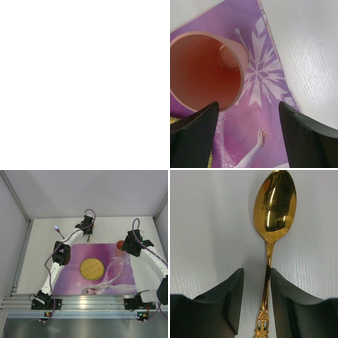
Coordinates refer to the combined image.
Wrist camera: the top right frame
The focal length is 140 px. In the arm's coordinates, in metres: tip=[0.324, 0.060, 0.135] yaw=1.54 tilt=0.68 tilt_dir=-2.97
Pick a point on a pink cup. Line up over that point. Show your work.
Pink cup: pixel (203, 73)
Spot straight below the gripper: (259, 83)
Offset right in the image ~ -0.075 m
Offset up in the image ~ 0.025 m
Image right, in the arm's axes = (cos(yaw), sin(yaw)) = (cos(1.54), sin(1.54)) = (0.031, 1.000)
Image up, in the arm's axes = (-sin(yaw), cos(yaw)) = (-1.000, 0.031)
Move = offset right * image right + offset up * image up = -0.075 * (0.031, 1.000) + 0.025 * (-1.000, 0.031) = (-0.027, -0.074) m
Goal = tip + move = (0.324, 0.060) + (-0.027, -0.074) = (0.297, -0.014) m
Distance to move = sqrt((-0.027)**2 + (-0.074)**2) = 0.079 m
Lined up before moving (within 0.02 m)? 0.079 >= 0.02, so no
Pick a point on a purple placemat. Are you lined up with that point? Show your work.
Purple placemat: pixel (255, 122)
Spot straight below the gripper: (259, 83)
Offset right in the image ~ -0.006 m
Offset up in the image ~ -0.084 m
Image right, in the arm's axes = (cos(yaw), sin(yaw)) = (cos(1.54), sin(1.54)) = (0.031, 1.000)
Image up, in the arm's axes = (-sin(yaw), cos(yaw)) = (-1.000, 0.031)
Move = offset right * image right + offset up * image up = -0.006 * (0.031, 1.000) + (-0.084) * (-1.000, 0.031) = (0.084, -0.009) m
Goal = tip + move = (0.324, 0.060) + (0.084, -0.009) = (0.408, 0.051) m
Distance to move = sqrt(0.084**2 + (-0.009)**2) = 0.084 m
Lined up (within 0.02 m)? 0.084 >= 0.02, so no
